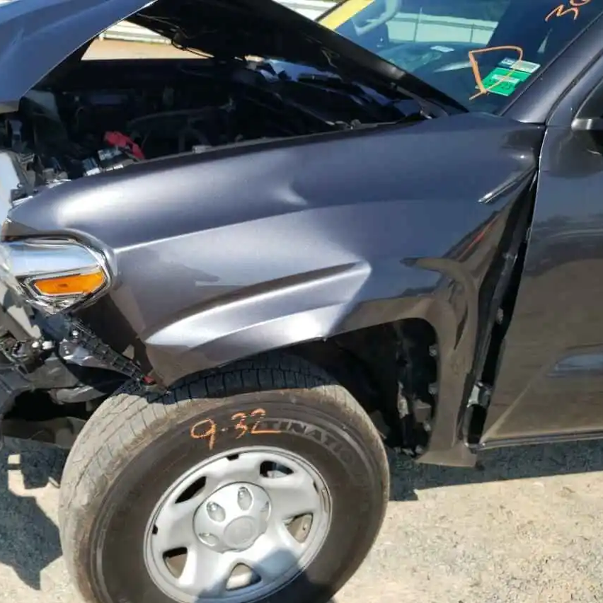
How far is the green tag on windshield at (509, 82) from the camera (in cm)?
228.5
